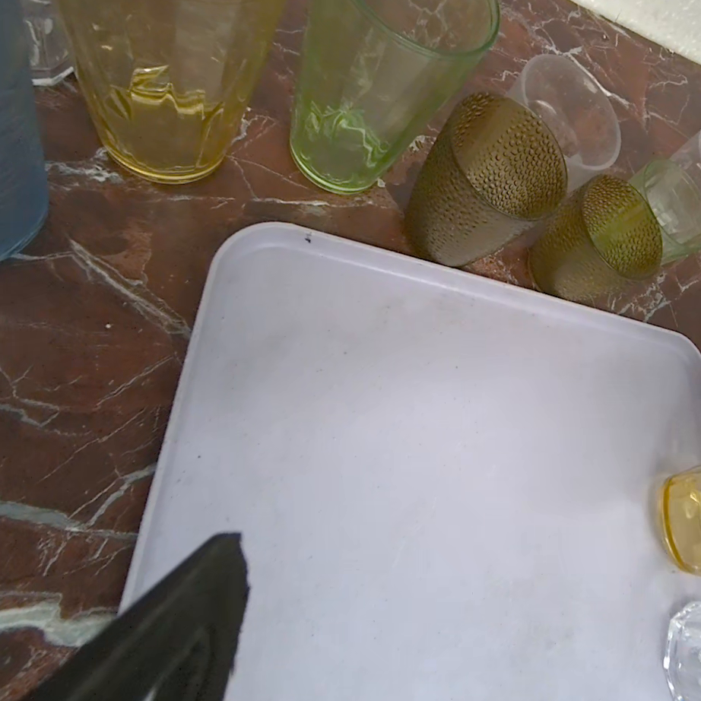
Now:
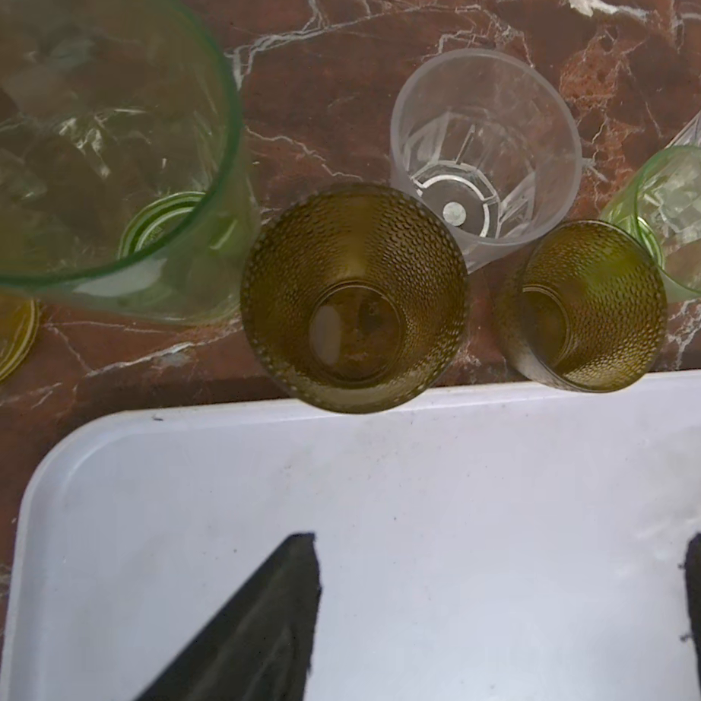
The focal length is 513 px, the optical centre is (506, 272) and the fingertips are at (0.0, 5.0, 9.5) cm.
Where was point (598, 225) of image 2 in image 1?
[623, 185]
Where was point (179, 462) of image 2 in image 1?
[312, 278]
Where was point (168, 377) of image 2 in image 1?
[309, 220]
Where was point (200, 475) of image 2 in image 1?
[326, 292]
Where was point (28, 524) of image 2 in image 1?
[211, 284]
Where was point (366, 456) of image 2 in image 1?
[440, 317]
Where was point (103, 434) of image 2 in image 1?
[265, 239]
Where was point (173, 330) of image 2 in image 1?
[317, 190]
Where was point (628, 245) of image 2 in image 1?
[641, 203]
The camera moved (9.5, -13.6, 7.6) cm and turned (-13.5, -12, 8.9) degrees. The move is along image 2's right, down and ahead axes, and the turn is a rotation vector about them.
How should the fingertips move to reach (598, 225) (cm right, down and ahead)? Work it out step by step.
In image 1: (623, 185)
Lens distortion: small
Corrected for the turn = (623, 185) rotated by (13.5, 12, -8.9) degrees = (730, 11)
Parallax in y = 11 - 225 = -214 px
Pixels from centre = 11 - 272 = -261 px
Depth = (focal length × move down - pixels from centre × move ahead) / parallax = (513 × (-13.6) - (-261) × 7.6) / (-214) = (-6976.8 - (-1983.6)) / (-214) = -4993.2 / (-214) = 23.3 cm
Right of the camera = (x - centre x) × depth / focal length = (598 - 506) × 23.3 / 513 = 4.2 cm
Down from the camera = (y - centre y) × depth / focal length = (225 - 272) × 23.3 / 513 = -2.1 cm
Offset = (right, down, depth) - fingertips = (4.2, -2.1, 23.3) - (0.0, 5.0, 9.5) = (4.2, -7.1, 13.8) cm
Between the fingers? no
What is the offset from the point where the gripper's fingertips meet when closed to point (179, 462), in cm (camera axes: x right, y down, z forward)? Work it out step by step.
In image 1: (312, 278)
Lens distortion: small
Corrected for the turn = (312, 278) rotated by (13.5, 12, -8.9) degrees = (419, 179)
Parallax in y = 179 - 462 = -283 px
Pixels from centre = 179 - 272 = -93 px
Depth = (focal length × move down - pixels from centre × move ahead) / parallax = (513 × (-13.6) - (-93) × 7.6) / (-283) = (-6976.8 - (-706.8)) / (-283) = -6270 / (-283) = 22.2 cm
Right of the camera ≈ -14.2 cm
Down from the camera ≈ 7.7 cm
Offset = (right, down, depth) - fingertips = (-14.2, 7.7, 22.2) - (0.0, 5.0, 9.5) = (-14.2, 2.7, 12.7) cm
Between the fingers? no
